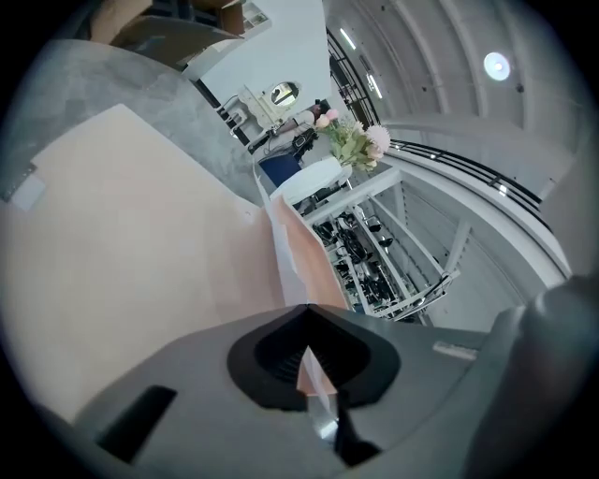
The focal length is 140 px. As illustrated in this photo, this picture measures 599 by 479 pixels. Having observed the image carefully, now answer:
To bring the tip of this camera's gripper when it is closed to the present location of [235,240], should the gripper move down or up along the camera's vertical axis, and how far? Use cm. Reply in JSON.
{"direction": "up", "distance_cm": 4.7}

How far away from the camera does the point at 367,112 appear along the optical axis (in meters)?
3.536

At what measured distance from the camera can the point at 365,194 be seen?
2.518 metres

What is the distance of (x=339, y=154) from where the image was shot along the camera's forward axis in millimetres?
332

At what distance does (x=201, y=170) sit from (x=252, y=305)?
0.690 ft

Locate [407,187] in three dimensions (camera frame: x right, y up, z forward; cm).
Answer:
(237.6, 111.5, 272.0)

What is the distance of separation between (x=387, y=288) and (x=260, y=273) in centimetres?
164.9

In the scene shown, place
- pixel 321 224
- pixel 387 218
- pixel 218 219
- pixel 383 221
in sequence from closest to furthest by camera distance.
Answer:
pixel 218 219 < pixel 387 218 < pixel 383 221 < pixel 321 224

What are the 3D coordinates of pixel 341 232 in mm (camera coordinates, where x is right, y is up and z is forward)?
(606, 62, 2228)

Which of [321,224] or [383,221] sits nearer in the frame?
[383,221]

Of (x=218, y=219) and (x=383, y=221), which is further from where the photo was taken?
(x=383, y=221)

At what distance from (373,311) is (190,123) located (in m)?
1.744

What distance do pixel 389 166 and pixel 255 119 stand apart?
2.878 m

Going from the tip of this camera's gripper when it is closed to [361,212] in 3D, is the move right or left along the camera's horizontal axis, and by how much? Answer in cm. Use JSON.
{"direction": "right", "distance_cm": 102.5}

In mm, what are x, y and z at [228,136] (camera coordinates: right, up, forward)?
(-212, 286, 326)

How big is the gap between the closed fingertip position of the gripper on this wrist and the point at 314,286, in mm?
236

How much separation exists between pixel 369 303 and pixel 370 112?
5.507 metres

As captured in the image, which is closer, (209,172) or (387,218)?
(209,172)

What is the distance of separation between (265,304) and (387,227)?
276.2cm

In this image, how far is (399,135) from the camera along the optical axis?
4165 millimetres

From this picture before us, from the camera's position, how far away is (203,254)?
5.22 inches

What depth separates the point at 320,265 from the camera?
369 mm

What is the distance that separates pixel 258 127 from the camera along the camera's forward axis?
2.321 m

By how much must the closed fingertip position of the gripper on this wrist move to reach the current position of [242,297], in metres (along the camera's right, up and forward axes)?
(-0.080, -0.019, 0.043)

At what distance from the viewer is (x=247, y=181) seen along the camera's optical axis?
1.022ft

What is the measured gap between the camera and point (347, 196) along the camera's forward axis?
257.7cm

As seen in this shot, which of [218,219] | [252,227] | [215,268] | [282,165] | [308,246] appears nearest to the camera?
[215,268]
